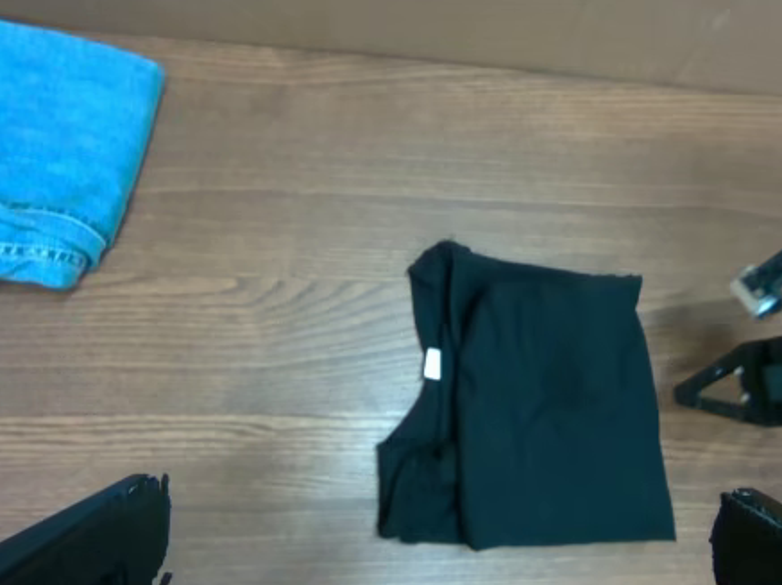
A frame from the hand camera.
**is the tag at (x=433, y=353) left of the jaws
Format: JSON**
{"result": true}

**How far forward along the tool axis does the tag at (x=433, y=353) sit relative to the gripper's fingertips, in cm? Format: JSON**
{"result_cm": 38.3}

